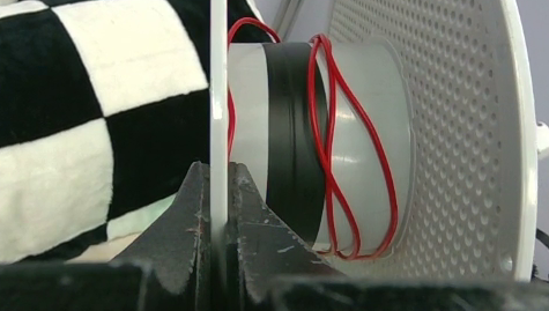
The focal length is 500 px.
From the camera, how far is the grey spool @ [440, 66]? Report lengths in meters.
0.161 meters.

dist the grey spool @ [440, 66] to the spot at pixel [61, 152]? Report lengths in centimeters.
42.7 centimeters.

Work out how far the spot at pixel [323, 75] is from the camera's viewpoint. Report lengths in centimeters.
18.1 centimeters.

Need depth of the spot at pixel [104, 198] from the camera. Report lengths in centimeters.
55.5 centimeters.

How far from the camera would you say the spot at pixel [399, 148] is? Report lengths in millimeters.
179 millimeters.

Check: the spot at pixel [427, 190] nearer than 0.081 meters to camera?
No.

